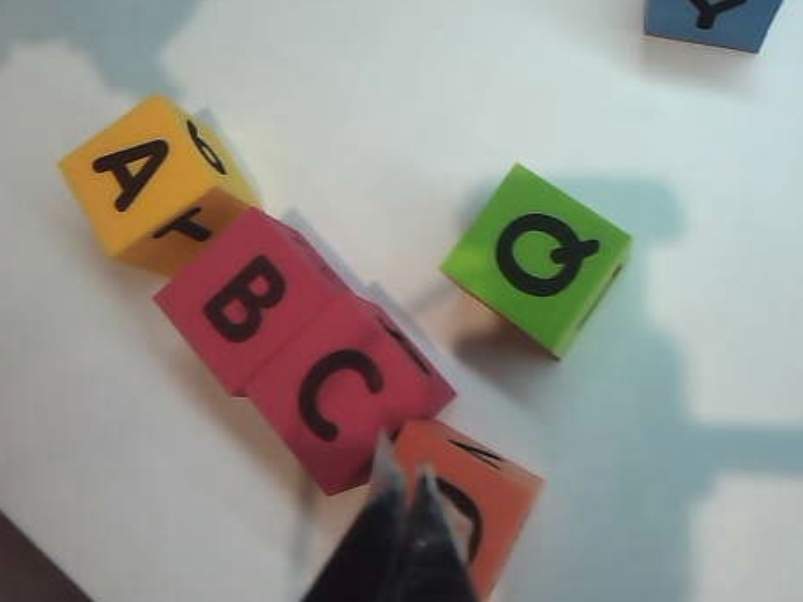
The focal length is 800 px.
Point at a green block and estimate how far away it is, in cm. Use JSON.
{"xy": [539, 256], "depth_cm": 28.8}
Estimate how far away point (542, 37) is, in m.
0.36
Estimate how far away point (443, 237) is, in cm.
34.7
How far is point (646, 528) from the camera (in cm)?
30.6
